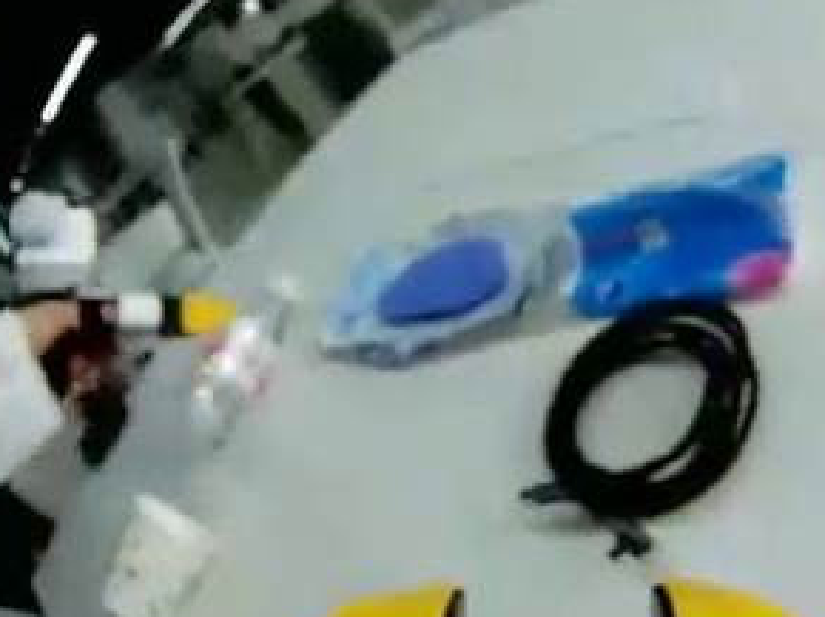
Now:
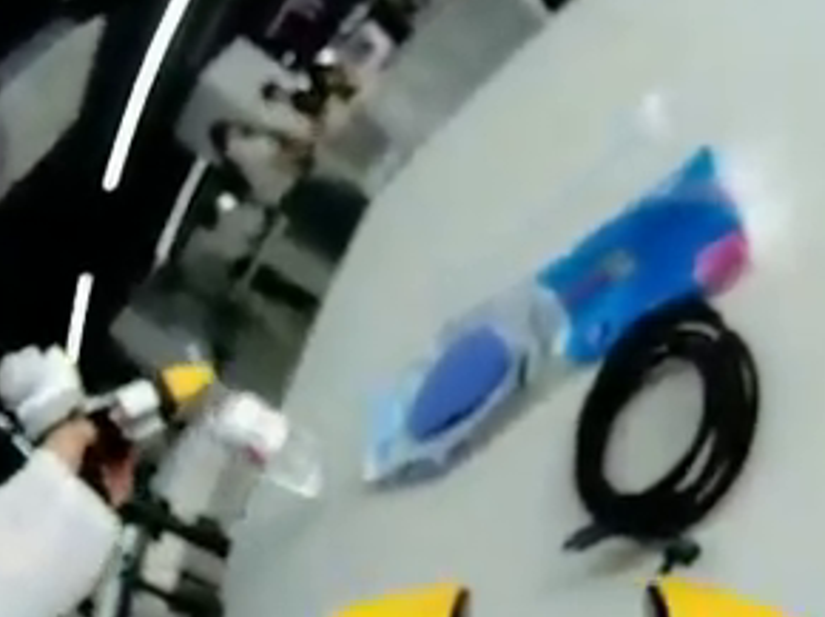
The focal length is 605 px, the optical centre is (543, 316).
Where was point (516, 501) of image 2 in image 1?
[477, 427]
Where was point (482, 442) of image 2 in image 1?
[455, 350]
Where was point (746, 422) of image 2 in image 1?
[735, 437]
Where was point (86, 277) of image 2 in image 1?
[90, 39]
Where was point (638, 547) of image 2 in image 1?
[592, 519]
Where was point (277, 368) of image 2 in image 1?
[248, 189]
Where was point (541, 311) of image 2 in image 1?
[558, 248]
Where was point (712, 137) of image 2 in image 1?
[782, 145]
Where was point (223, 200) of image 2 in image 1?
[248, 3]
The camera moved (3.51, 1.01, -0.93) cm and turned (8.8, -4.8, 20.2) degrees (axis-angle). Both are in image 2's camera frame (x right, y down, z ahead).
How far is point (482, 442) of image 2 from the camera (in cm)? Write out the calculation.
In image 1: (455, 350)
Lens distortion: small
Without the rotation = (455, 350) rotated by (-8.8, 4.8, -20.2) degrees = (538, 462)
Parallax in x = 538 - 482 = 56 px
Pixels from centre = 538 - 543 = -5 px
Depth = (focal length · move right - pixels from centre · move ahead) / parallax = (605 · 3.51 - (-5) · (-0.93)) / 56 = (2123.55 - 4.65) / 56 = 2118.9 / 56 = 37.8 cm
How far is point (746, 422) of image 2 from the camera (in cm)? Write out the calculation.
In image 1: (735, 437)
Lens distortion: too large to triangulate
Depth ≈ 22.3 cm
